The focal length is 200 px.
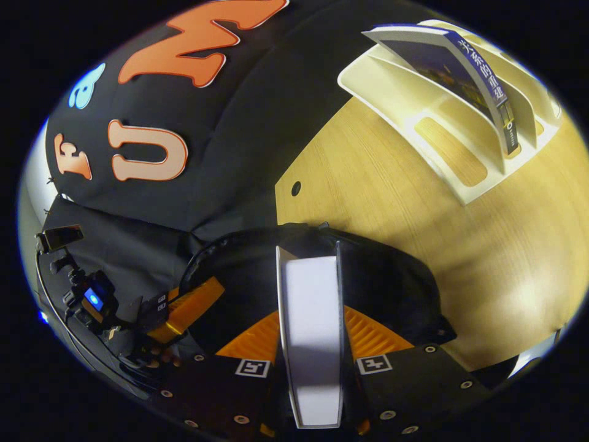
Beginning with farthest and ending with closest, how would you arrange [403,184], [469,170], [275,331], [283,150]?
1. [283,150]
2. [403,184]
3. [469,170]
4. [275,331]

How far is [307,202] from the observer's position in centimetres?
58.5

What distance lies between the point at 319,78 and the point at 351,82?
0.770 feet

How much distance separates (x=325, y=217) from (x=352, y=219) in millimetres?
96

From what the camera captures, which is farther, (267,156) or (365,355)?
(267,156)

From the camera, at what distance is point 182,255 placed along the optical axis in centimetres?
84.7

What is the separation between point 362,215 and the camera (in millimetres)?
390

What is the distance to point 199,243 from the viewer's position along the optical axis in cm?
94.3

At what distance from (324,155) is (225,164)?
0.350m

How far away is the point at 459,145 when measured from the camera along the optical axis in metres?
0.205

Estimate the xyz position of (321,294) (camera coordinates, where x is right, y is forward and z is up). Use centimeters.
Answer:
(1.6, 10.9, -5.0)

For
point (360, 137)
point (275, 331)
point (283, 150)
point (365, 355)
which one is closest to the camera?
point (365, 355)

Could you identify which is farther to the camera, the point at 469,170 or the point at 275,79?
the point at 275,79

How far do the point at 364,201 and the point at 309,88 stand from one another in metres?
0.377

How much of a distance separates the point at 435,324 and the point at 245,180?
78.4 cm

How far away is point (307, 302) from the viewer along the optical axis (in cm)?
10.9

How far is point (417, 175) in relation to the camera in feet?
0.932

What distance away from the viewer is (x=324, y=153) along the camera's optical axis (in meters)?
0.546

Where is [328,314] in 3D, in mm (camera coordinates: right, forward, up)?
(19, 102, -62)

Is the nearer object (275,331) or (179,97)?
(275,331)

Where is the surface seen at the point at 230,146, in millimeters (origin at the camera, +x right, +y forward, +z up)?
(-209, 572, 272)

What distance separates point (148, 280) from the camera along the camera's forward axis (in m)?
0.661

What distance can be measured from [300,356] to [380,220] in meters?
0.316
